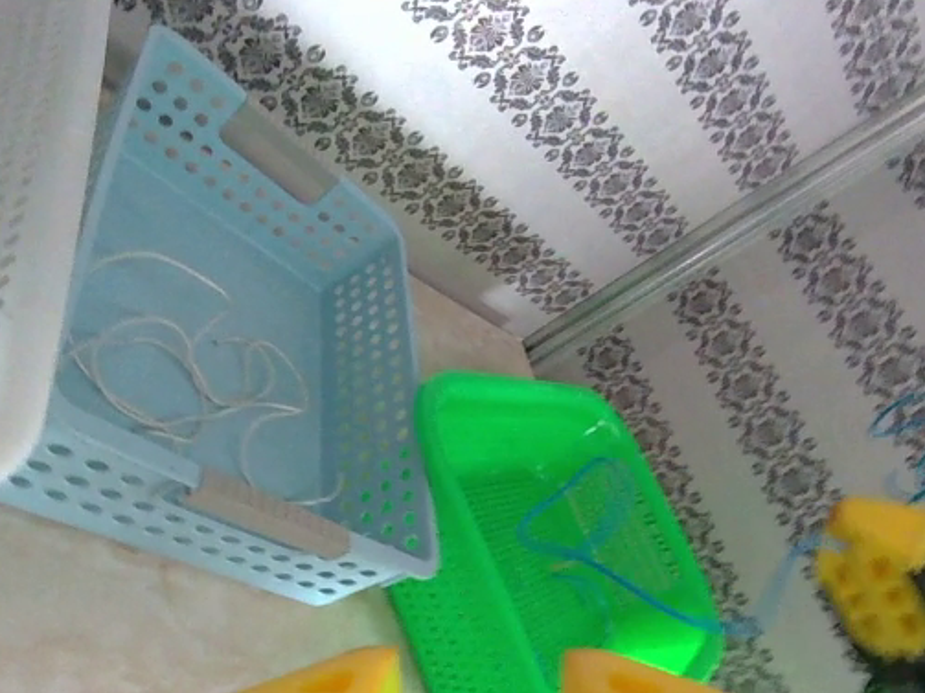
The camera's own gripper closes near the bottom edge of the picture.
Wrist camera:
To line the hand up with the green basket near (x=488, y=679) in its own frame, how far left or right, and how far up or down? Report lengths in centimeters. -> right by 0.5, then down by 23.6
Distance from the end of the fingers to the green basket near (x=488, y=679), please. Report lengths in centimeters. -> 33.0
